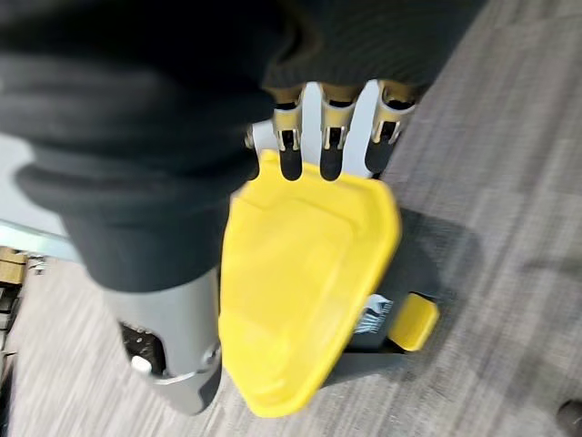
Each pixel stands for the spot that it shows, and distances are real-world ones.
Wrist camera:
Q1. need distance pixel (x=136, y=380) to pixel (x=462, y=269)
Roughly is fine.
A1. 1273 mm

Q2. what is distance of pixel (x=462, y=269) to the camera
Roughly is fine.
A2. 589 mm

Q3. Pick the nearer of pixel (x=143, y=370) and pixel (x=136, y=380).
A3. pixel (x=143, y=370)

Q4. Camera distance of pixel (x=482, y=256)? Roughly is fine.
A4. 576 mm

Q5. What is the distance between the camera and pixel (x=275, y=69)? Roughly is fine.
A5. 64 mm

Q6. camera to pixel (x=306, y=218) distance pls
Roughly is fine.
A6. 378 mm

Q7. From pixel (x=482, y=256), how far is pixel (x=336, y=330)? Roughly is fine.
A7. 444 mm

